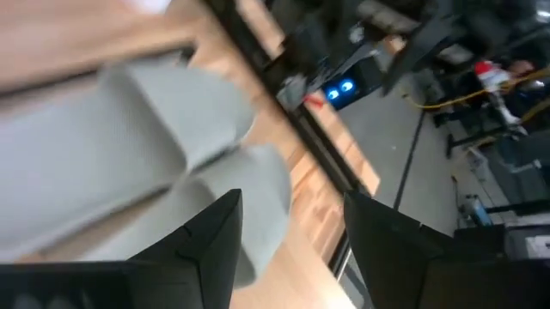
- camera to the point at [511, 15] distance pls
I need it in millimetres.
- 219 mm, roughly.
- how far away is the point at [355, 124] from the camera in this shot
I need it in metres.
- 2.556 m or so.
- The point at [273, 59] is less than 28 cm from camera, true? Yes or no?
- no
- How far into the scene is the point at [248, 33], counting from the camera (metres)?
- That's 0.612 m.
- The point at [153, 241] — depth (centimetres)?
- It's 20.1 cm away.
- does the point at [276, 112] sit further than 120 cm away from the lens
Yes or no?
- no
